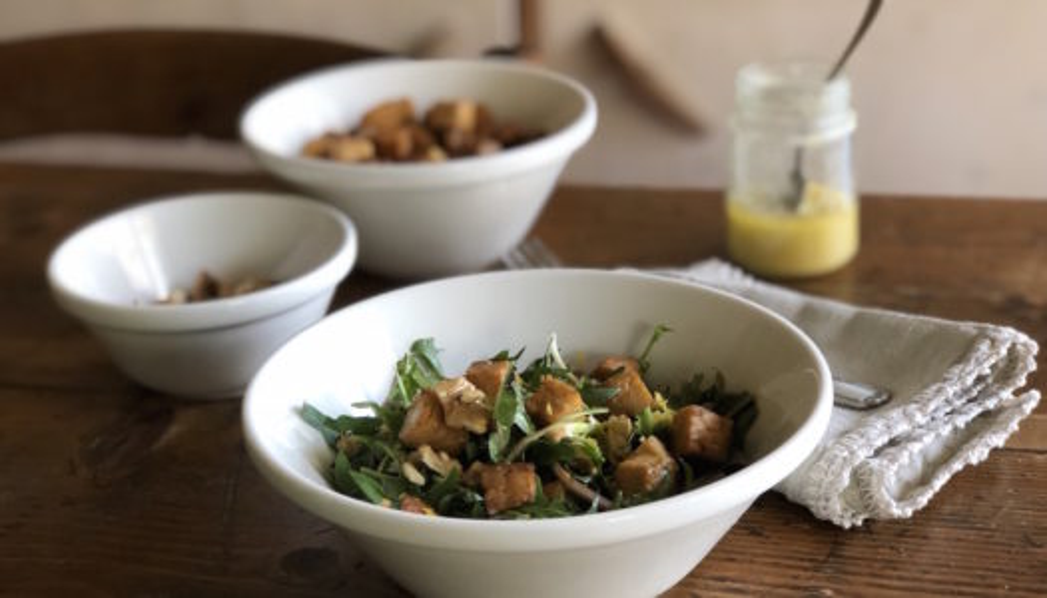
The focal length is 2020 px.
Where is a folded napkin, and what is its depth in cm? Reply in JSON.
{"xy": [922, 407], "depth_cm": 77.2}
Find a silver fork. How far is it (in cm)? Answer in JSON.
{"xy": [842, 389], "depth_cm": 79.9}
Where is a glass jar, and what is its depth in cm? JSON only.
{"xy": [792, 172], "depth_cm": 97.8}
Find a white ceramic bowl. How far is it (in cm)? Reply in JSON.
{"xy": [427, 192], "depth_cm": 92.3}
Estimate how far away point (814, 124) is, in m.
0.953
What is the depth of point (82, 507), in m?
0.791
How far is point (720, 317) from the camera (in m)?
0.777
